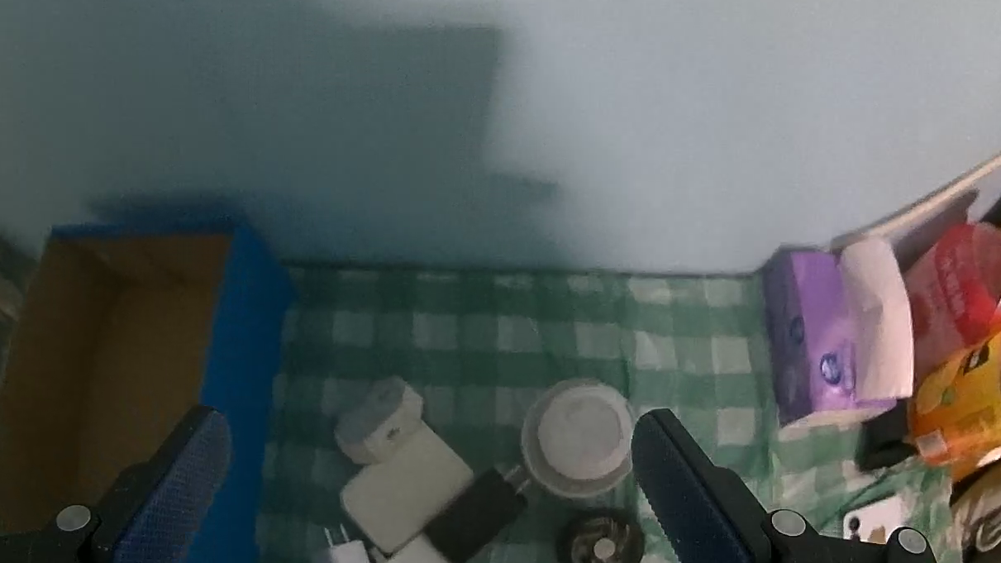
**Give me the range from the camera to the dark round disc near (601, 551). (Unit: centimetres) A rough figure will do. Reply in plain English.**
The z-distance from the camera to the dark round disc near (601, 551) is 30 cm.

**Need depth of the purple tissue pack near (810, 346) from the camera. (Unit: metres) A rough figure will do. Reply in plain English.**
The range from the camera to the purple tissue pack near (810, 346) is 0.30 m.

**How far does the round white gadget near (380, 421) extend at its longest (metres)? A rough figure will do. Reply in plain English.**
Measured end to end, the round white gadget near (380, 421) is approximately 0.07 m.

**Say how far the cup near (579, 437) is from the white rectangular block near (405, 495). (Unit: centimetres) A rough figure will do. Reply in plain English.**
A string stretched from the cup near (579, 437) to the white rectangular block near (405, 495) would measure 13 cm.

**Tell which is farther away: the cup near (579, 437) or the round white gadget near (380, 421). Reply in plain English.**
When the cup near (579, 437) and the round white gadget near (380, 421) are compared by camera distance, the farther is the round white gadget.

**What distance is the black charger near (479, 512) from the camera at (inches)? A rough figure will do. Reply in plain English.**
Along the camera's viewing axis, the black charger near (479, 512) is 13 in out.

